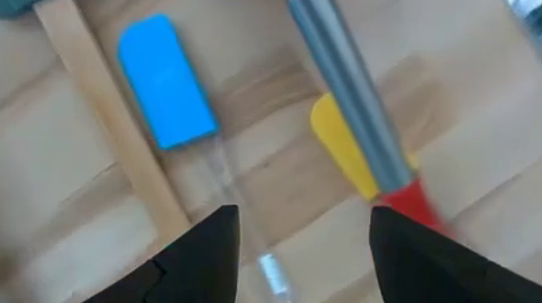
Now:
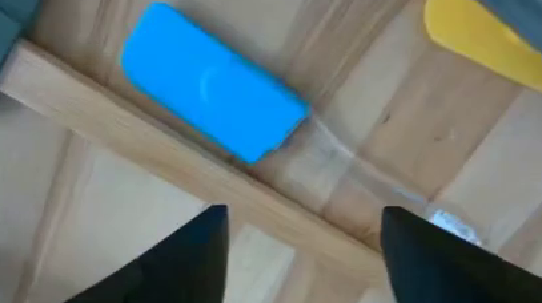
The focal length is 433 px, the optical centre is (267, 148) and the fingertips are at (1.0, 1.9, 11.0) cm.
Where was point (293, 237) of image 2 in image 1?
[162, 223]
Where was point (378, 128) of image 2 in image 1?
[257, 169]
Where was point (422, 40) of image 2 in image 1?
[305, 125]
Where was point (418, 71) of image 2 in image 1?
[296, 144]
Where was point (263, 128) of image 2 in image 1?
[184, 124]
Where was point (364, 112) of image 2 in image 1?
[252, 154]
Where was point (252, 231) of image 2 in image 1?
[137, 203]
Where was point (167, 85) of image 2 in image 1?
[139, 66]
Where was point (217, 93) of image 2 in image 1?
[168, 88]
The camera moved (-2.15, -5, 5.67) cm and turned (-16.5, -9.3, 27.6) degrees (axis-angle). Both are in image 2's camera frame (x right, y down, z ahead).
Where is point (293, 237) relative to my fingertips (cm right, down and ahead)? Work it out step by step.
Match in image 1: (162, 223)
Lens distortion: small
With the camera's turn undone = (162, 223) rotated by (16.5, 9.3, -27.6) degrees = (249, 124)
Shift in y = 124 - 237 = -113 px
Pixels from centre = 124 - 148 = -24 px
Depth = (focal length · move down - pixels from centre · move ahead) / shift = (433 · (-5) - (-24) · 5.67) / (-113) = (-2165 - (-136.08)) / (-113) = -2028.92 / (-113) = 18.0 cm
Right of the camera = (x - centre x) · depth / focal length = (293 - 267) · 18.0 / 433 = 1.1 cm
Down from the camera = (y - centre y) · depth / focal length = (237 - 148) · 18.0 / 433 = 3.7 cm
Offset = (right, down, depth) - fingertips = (1.1, 3.7, 18.0) - (1.0, 1.9, 11.0) = (0.1, 1.8, 7.0) cm
If I closed now, would that point be between the fingertips? no
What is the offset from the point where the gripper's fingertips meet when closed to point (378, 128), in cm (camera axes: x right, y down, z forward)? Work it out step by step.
Match in image 1: (257, 169)
Lens distortion: small
With the camera's turn undone = (257, 169) rotated by (16.5, 9.3, -27.6) degrees = (307, 32)
Shift in y = 32 - 128 = -96 px
Pixels from centre = 32 - 148 = -116 px
Depth = (focal length · move down - pixels from centre · move ahead) / shift = (433 · (-5) - (-116) · 5.67) / (-96) = (-2165 - (-657.72)) / (-96) = -1507.28 / (-96) = 15.7 cm
Right of the camera = (x - centre x) · depth / focal length = (378 - 267) · 15.7 / 433 = 4.0 cm
Down from the camera = (y - centre y) · depth / focal length = (128 - 148) · 15.7 / 433 = -0.7 cm
Offset = (right, down, depth) - fingertips = (4.0, -0.7, 15.7) - (1.0, 1.9, 11.0) = (3.0, -2.6, 4.7) cm
If I closed now, would that point be between the fingertips? no
